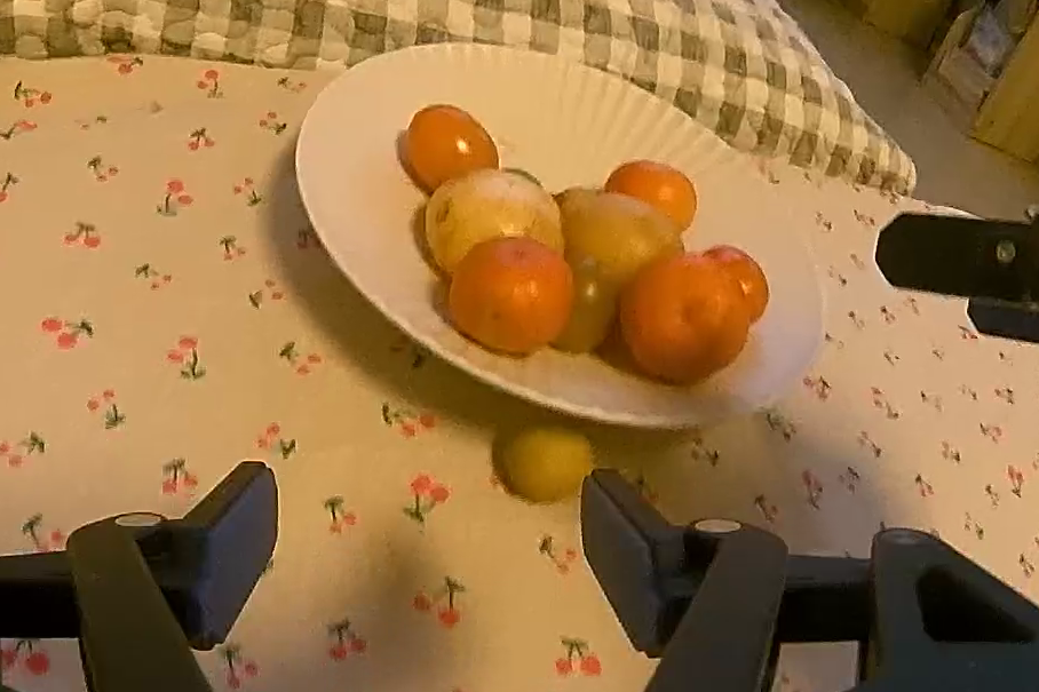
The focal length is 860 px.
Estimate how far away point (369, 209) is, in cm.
29.8
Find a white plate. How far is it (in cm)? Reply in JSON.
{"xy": [570, 108], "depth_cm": 38.4}
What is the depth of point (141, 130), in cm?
33.5
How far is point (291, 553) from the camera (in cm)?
23.2
